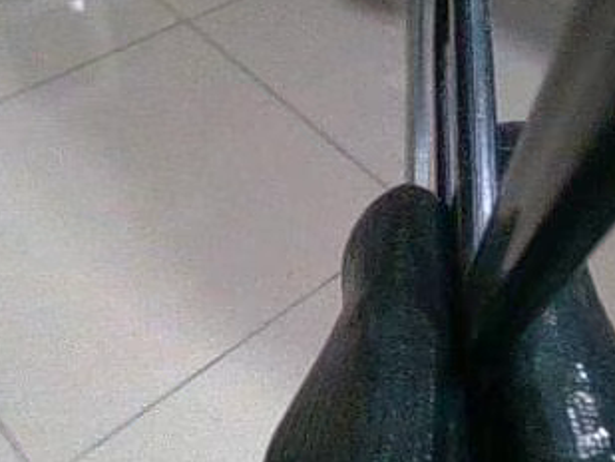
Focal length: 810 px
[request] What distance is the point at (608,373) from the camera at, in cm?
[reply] The depth is 6.2 cm.
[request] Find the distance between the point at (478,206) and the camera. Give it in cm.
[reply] Around 7.8 cm.
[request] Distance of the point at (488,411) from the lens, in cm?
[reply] Roughly 6.4 cm.
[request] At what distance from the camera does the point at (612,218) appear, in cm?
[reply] Around 6.1 cm.
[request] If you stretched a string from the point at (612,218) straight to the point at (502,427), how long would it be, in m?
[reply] Estimated: 0.018 m.
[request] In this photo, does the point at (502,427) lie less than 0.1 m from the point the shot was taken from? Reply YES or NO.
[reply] YES
